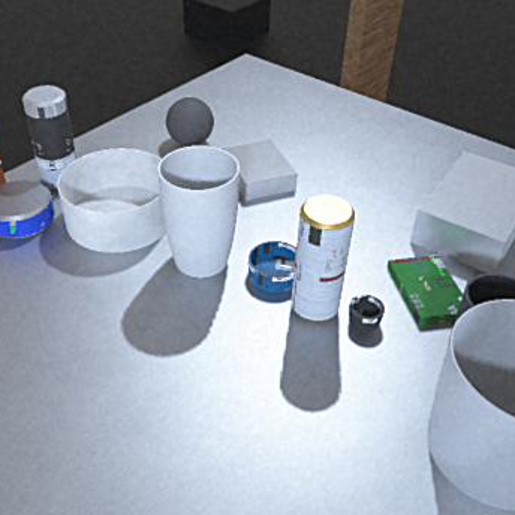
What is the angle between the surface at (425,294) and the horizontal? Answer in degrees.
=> 0°
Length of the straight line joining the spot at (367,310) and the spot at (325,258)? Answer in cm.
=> 10.5 centimetres
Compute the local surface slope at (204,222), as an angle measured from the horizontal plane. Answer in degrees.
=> 88°
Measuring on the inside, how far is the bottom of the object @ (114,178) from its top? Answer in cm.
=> 5.9 centimetres
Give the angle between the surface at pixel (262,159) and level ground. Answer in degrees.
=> 0°
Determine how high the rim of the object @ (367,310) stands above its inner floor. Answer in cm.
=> 1.8 centimetres
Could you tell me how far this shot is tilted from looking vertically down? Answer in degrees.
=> 48°
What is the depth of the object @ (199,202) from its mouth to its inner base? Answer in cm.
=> 12.6 centimetres
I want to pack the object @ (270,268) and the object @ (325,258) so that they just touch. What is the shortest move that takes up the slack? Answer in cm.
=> 0.7 centimetres
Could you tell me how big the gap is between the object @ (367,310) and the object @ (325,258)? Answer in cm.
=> 1.0 centimetres
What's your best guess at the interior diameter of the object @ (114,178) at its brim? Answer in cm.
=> 13.7 centimetres
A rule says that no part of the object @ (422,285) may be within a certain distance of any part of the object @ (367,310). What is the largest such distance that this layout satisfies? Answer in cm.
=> 3.7 centimetres
